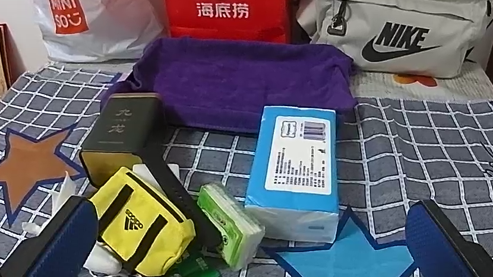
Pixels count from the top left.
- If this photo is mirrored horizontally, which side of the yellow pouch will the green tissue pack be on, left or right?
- left
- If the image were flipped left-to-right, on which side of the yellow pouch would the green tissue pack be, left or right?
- left
